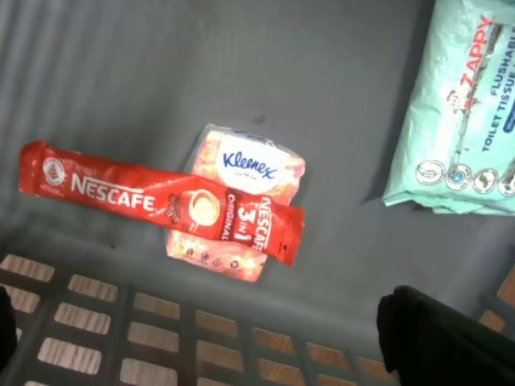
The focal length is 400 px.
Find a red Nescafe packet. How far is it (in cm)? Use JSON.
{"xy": [181, 202], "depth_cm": 20.0}
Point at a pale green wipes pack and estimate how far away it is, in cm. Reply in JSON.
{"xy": [508, 32], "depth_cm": 18.6}
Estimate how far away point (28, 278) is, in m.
0.20
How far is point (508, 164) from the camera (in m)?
0.20
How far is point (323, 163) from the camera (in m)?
0.23
